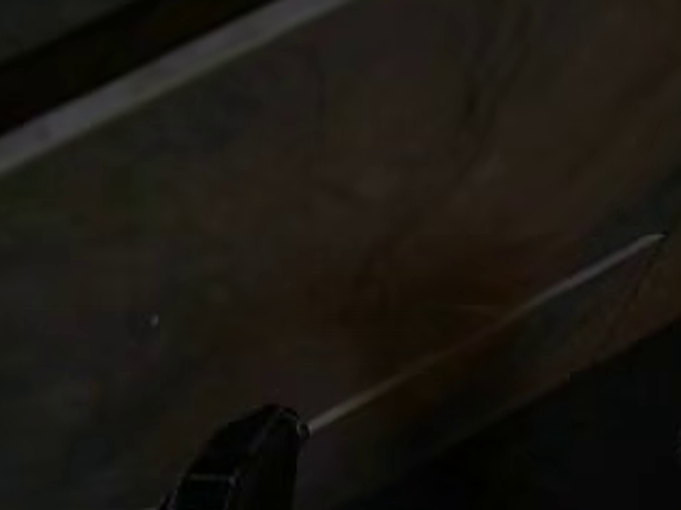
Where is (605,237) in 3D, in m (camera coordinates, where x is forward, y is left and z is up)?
(0.377, -0.118, 0.008)

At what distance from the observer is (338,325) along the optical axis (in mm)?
308

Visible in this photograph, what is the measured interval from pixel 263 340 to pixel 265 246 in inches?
2.28

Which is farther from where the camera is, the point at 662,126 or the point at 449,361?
the point at 449,361

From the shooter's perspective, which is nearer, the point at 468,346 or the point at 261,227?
the point at 261,227

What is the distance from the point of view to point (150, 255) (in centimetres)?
21.5

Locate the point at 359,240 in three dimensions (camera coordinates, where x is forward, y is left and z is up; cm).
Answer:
(26.1, -0.6, 0.4)

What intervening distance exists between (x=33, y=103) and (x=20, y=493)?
180 mm

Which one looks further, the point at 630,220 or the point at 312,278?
the point at 630,220

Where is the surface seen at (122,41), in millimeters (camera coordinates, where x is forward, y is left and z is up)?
(158, 37, 36)

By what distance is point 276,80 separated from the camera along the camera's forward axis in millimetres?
184

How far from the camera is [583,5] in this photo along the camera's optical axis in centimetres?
21.4

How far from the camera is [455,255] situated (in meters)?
0.308

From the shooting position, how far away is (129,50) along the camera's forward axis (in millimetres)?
160

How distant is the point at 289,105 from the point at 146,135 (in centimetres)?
3.1

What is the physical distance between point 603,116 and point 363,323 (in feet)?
0.366

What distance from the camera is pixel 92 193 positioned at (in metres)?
0.186

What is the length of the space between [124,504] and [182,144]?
0.702 ft

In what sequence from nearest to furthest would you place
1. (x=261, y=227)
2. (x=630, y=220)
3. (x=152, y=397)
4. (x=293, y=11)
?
(x=293, y=11) < (x=261, y=227) < (x=152, y=397) < (x=630, y=220)

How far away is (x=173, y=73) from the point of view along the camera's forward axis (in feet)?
0.556

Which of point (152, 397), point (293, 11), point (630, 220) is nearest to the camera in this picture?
point (293, 11)

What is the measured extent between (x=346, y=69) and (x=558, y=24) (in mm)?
60

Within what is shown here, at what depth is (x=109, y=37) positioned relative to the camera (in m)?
0.156
